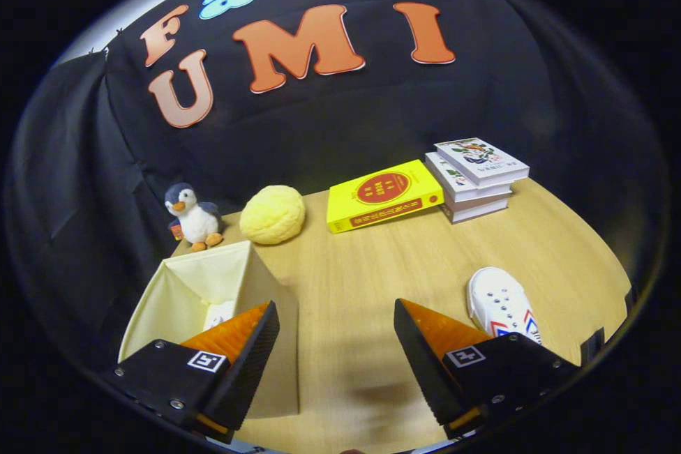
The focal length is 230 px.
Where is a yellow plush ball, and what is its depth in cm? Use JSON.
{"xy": [271, 219], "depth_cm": 49.0}
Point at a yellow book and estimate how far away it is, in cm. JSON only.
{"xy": [395, 191], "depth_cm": 49.0}
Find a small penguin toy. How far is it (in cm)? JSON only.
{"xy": [200, 222], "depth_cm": 59.5}
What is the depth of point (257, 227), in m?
0.493
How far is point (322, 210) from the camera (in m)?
0.633
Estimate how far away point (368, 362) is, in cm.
23.8
